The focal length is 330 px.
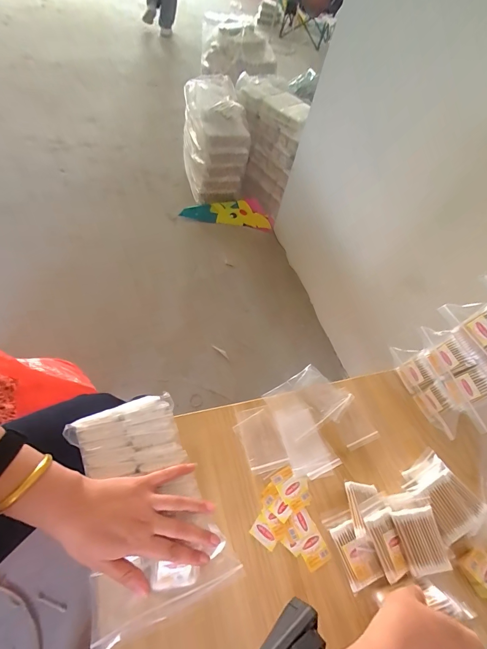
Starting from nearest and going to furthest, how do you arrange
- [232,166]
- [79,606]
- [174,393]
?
[79,606]
[174,393]
[232,166]

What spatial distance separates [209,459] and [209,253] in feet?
3.482

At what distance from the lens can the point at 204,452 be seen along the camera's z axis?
51.6cm

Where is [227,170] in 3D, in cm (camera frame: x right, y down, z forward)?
(-7.8, -73.7, 155.8)

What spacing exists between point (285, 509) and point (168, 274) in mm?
1100

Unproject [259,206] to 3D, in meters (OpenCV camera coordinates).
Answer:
(0.083, -0.617, 1.706)

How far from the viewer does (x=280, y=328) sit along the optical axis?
132.3 centimetres

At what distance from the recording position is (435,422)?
59.6 centimetres

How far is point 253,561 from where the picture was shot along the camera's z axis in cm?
44.1

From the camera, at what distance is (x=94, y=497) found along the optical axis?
361mm

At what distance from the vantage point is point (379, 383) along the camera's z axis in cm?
63.6

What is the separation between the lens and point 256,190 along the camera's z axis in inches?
66.36

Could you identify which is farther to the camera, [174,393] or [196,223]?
[196,223]

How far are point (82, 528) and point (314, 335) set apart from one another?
1058 millimetres

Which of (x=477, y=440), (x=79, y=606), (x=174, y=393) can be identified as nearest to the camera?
(x=477, y=440)

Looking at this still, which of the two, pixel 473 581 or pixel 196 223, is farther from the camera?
pixel 196 223

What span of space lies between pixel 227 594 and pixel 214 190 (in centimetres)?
158.2

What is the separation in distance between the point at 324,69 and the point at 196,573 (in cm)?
147.9

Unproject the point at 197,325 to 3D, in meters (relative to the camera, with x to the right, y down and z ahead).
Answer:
(-0.191, 0.006, 1.350)

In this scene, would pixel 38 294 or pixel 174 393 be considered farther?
pixel 38 294

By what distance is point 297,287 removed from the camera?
4.349ft

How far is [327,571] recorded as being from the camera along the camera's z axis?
0.444 m

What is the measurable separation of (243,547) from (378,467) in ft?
0.820
